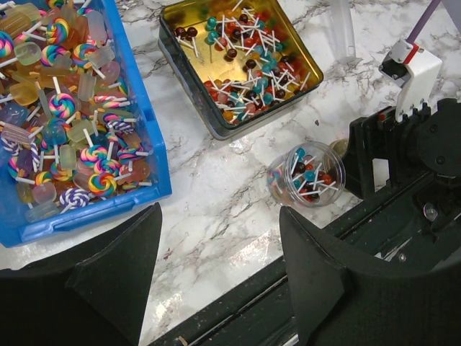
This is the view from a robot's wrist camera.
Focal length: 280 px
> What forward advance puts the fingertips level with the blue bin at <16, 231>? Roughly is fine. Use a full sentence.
The forward offset of the blue bin at <16, 231> from the gripper's fingertips along the tool axis is 4 centimeters.
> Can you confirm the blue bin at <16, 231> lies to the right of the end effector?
No.
